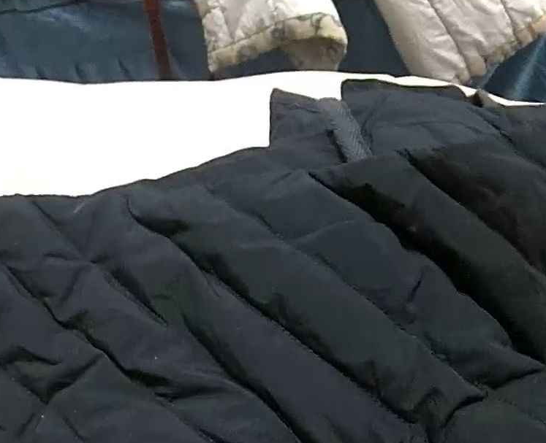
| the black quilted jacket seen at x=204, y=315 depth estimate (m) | 0.14 |
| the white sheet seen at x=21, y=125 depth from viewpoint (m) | 0.33 |
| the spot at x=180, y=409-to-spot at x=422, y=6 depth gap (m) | 0.35 |
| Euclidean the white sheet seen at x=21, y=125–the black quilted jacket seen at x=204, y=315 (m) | 0.26 |
